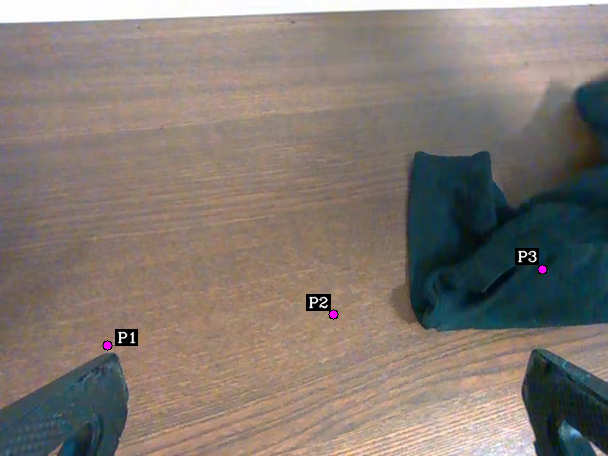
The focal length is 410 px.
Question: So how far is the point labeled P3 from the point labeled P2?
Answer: 0.175 meters

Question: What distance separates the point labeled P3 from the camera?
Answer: 0.322 meters

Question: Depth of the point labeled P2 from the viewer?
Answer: 0.306 meters

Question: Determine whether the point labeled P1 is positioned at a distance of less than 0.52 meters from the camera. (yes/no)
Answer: yes

